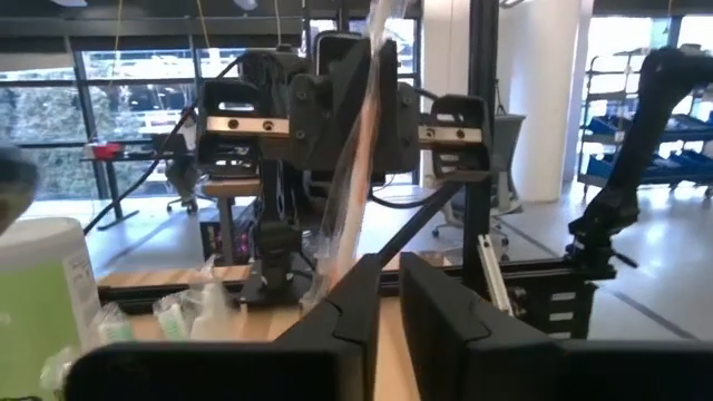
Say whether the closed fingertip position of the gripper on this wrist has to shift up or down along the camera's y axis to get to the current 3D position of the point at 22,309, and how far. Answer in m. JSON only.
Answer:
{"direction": "down", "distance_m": 0.087}

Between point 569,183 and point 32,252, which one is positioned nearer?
point 32,252

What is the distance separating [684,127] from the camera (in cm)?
389.3

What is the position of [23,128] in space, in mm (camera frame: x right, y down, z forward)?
(-3790, -852, 4042)

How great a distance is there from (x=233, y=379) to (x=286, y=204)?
33.4 centimetres

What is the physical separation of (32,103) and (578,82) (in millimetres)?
6050

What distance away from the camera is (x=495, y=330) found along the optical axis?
6.1cm

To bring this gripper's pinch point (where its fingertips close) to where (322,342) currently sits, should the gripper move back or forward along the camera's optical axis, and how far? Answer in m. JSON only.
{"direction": "back", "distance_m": 0.052}

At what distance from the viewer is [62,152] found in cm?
408.9

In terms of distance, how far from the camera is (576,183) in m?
4.116

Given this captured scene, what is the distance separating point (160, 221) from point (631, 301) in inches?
170.91

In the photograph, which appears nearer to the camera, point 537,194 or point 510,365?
point 510,365

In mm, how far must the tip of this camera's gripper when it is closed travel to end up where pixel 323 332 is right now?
52

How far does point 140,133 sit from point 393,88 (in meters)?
4.792

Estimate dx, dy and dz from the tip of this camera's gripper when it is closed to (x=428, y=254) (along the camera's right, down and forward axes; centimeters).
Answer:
(14.0, 9.0, 66.9)

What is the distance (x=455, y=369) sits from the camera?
6.3 centimetres

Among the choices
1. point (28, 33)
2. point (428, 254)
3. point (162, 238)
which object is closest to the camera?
point (428, 254)

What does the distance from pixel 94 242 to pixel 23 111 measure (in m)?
1.923

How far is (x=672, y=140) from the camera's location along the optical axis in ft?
12.762

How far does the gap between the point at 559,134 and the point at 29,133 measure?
19.407ft

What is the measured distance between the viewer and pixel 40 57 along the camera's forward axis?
12.872 feet

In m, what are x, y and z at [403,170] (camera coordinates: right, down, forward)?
(0.026, -0.019, 0.207)

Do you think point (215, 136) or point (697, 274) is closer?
point (215, 136)

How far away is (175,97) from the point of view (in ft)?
13.520

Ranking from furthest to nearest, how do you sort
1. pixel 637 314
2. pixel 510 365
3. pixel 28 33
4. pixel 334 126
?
pixel 28 33, pixel 637 314, pixel 334 126, pixel 510 365

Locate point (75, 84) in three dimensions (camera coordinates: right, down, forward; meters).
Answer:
(-3.183, -1.345, 4.004)

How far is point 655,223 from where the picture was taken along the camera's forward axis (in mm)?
3596
